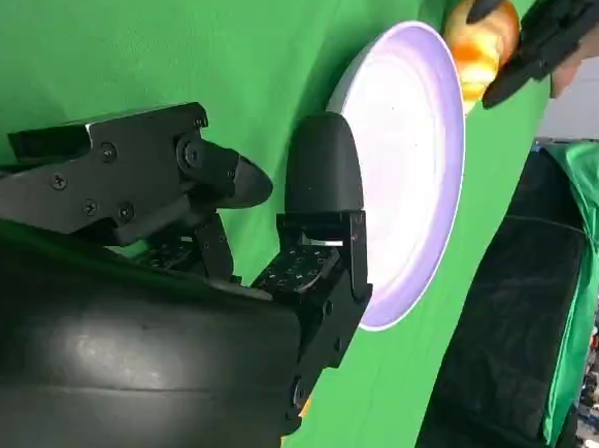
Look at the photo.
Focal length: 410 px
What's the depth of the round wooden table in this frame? Not in frame
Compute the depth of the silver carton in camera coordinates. Not found
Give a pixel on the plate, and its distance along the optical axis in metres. 410,165, 0.322 metres
